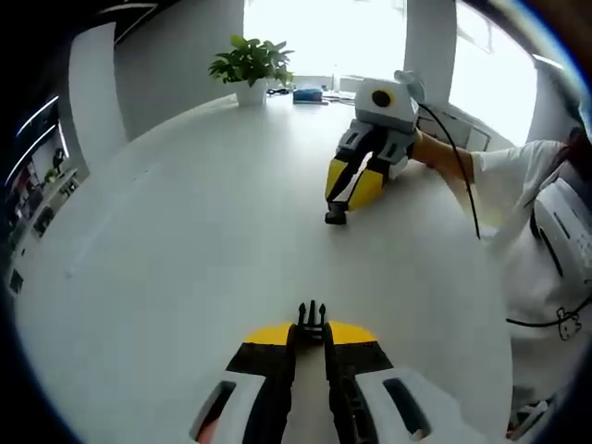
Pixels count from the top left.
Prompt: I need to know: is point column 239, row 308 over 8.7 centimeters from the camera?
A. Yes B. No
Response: A

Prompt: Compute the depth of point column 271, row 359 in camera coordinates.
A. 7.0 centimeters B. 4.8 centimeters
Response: A

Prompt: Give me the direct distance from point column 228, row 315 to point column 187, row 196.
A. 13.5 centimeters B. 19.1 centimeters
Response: B

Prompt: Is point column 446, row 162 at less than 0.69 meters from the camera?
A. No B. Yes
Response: B

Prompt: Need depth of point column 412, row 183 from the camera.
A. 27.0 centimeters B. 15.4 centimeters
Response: A

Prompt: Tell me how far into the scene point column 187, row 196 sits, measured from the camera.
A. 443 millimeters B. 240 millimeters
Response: B

